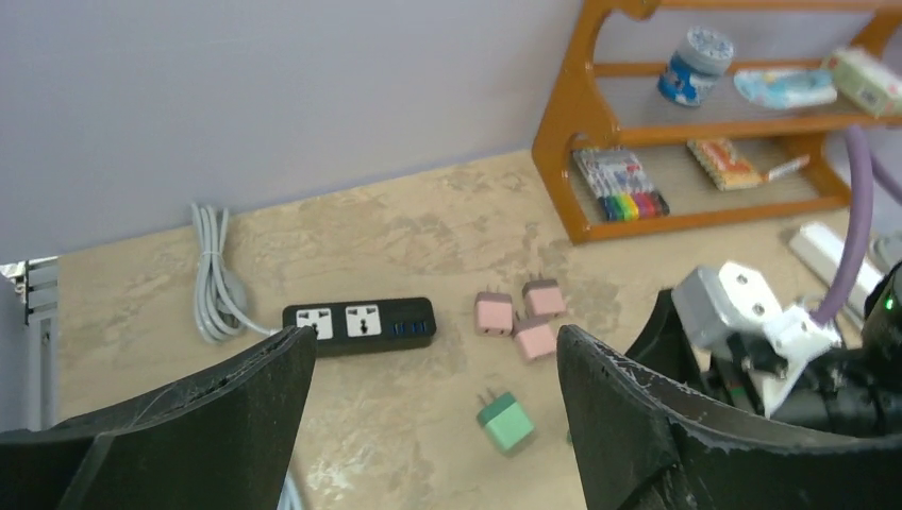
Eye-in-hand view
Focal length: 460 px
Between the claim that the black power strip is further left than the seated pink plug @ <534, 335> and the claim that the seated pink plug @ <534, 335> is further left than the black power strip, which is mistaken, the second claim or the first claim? the second claim
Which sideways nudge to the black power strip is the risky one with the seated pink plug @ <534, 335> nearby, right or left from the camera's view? right
